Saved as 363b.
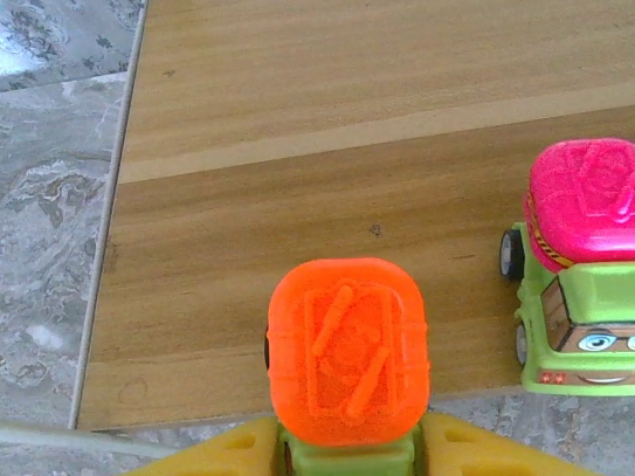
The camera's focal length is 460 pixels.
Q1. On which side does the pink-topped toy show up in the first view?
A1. right

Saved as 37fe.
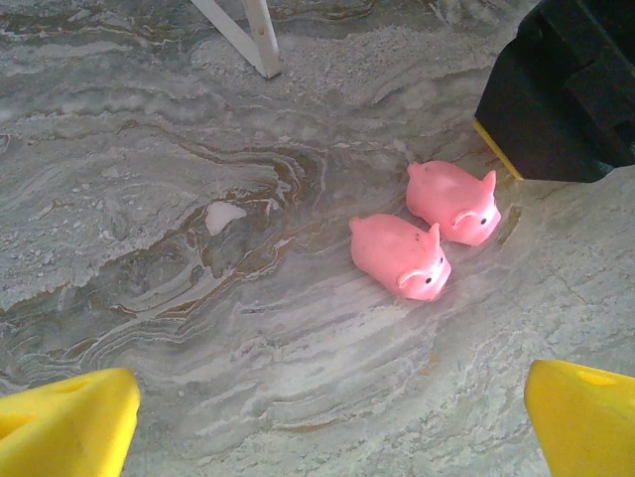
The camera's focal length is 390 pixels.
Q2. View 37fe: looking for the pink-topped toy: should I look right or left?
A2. right

